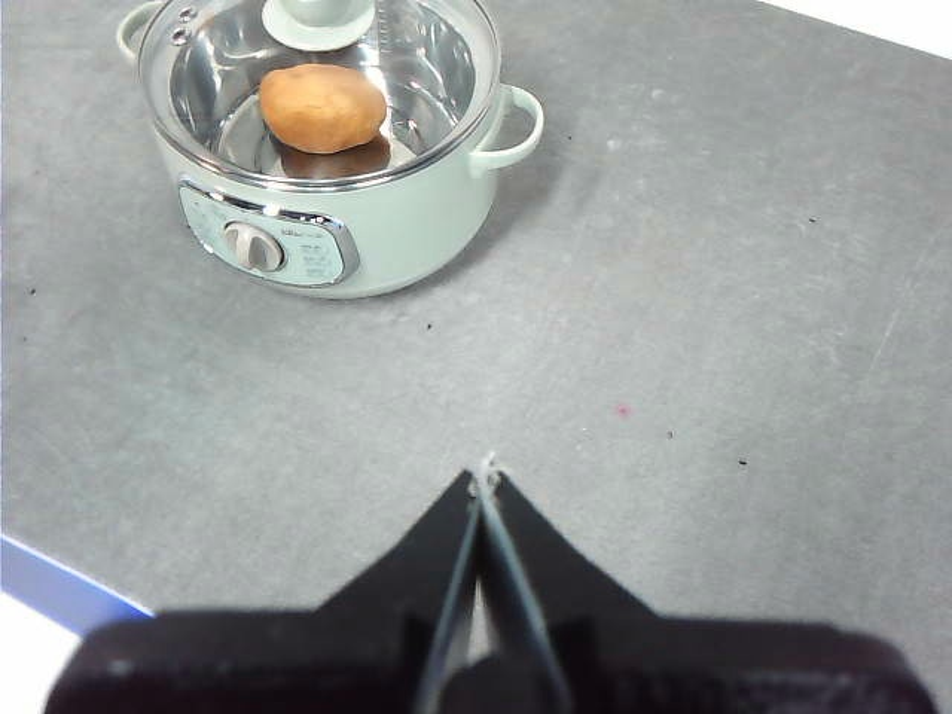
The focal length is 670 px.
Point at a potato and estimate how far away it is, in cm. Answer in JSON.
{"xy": [319, 107], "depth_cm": 48.2}
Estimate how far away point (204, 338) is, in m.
0.499
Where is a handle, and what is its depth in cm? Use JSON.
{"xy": [516, 97], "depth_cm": 46.8}
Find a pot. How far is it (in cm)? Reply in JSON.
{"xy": [359, 222], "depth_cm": 42.6}
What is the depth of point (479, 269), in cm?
54.2
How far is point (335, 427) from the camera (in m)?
0.472
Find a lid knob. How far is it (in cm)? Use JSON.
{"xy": [316, 26], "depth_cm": 49.6}
